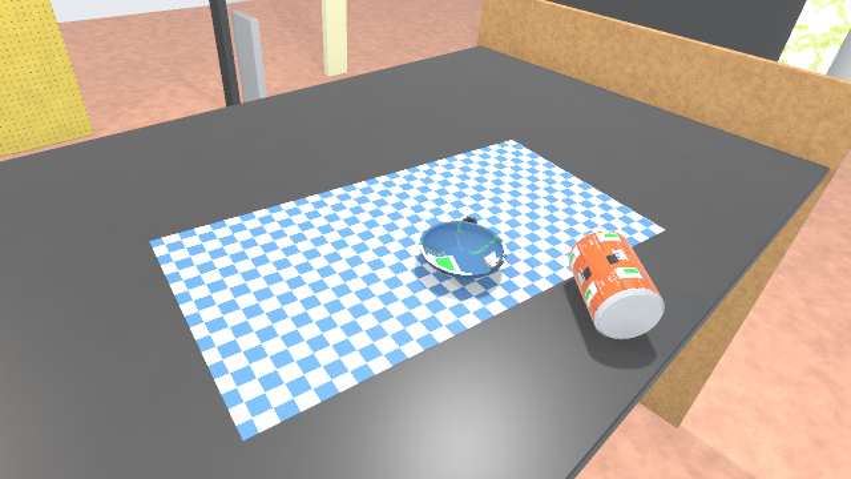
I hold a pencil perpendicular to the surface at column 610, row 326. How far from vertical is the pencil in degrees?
approximately 89°
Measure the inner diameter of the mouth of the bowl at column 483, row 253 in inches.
approximately 4.0in
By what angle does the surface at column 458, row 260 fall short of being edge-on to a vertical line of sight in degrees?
approximately 90°
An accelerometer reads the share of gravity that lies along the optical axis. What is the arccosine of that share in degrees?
approximately 53°
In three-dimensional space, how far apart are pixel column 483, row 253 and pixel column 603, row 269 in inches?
approximately 6.2in
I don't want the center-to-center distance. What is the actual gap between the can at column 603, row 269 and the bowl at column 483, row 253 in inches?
approximately 2.9in
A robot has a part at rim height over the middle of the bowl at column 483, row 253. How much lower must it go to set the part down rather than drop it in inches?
approximately 0.9in
